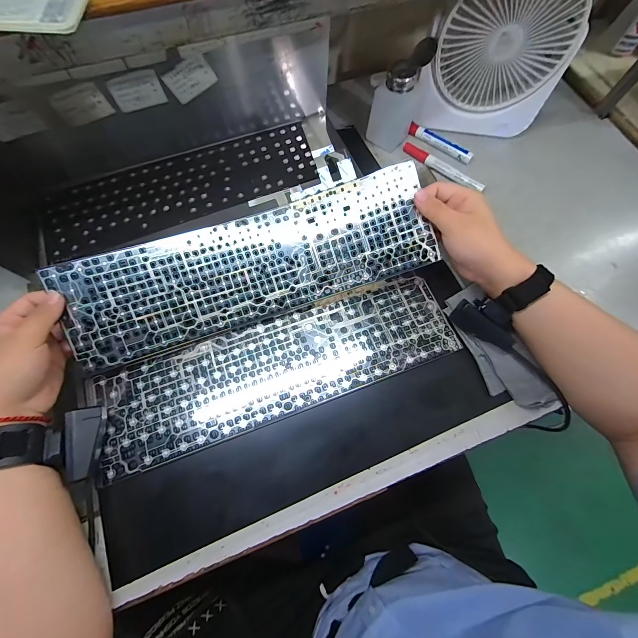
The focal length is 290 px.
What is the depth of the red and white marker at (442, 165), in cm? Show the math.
Edges: (402, 145), (482, 191)
Real size across the view ≈ 14.1 cm
Size in the image = √((482 - 402)² + (191 - 145)²) = 92 px
Depth = focal length × real size / size in the image = 290 × 14.1 / 92 = 44.4 cm
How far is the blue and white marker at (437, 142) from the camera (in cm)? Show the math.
Edges: (409, 127), (471, 159)
Real size across the view ≈ 11.1 cm
Size in the image = √((471 - 409)² + (159 - 127)²) = 70 px
Depth = focal length × real size / size in the image = 290 × 11.1 / 70 = 46.0 cm
